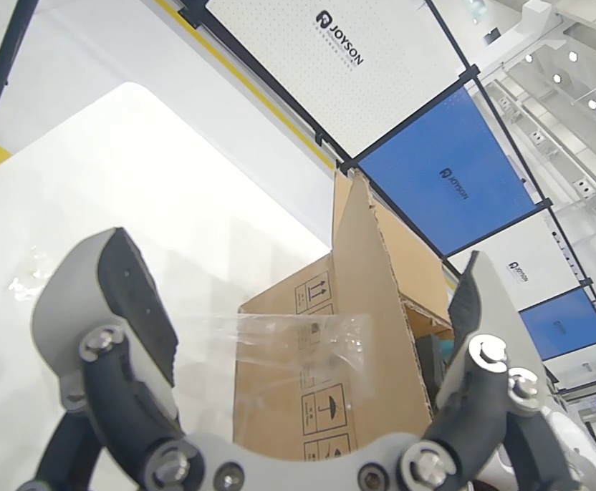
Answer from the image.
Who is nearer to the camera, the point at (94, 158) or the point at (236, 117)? point at (94, 158)
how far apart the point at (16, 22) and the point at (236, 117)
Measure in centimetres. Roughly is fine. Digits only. 162
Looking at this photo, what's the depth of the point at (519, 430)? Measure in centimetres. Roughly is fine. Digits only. 8
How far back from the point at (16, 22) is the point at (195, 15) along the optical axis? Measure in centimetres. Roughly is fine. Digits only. 165
